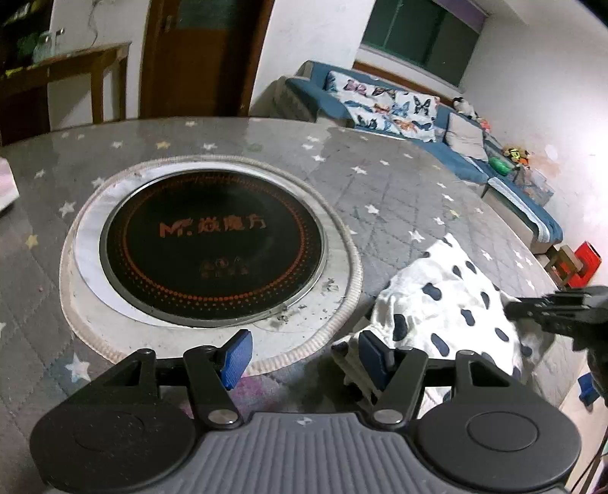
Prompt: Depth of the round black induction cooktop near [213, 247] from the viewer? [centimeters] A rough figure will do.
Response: Roughly 26cm from the viewpoint.

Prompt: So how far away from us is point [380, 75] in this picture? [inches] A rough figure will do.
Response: Looks like 93in.

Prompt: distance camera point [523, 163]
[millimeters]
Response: Estimated at 2299mm.

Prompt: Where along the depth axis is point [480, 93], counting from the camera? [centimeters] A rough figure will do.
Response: Depth: 263cm.

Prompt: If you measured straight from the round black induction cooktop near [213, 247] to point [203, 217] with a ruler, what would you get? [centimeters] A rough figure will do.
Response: Roughly 5cm.

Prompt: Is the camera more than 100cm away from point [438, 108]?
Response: Yes

